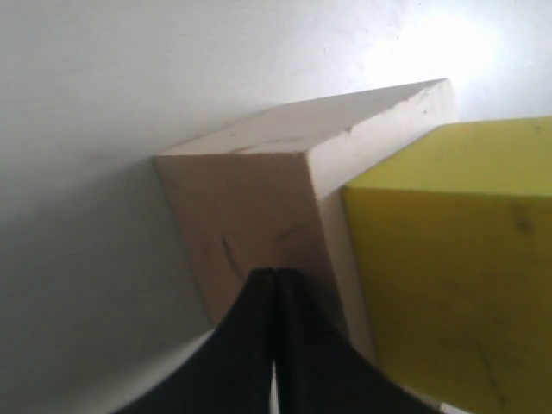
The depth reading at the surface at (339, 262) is 105 millimeters.
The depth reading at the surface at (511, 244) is 80 millimeters.
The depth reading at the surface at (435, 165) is 102 millimeters.
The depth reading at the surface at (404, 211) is 94 millimeters.
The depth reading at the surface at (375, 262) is 105 millimeters.
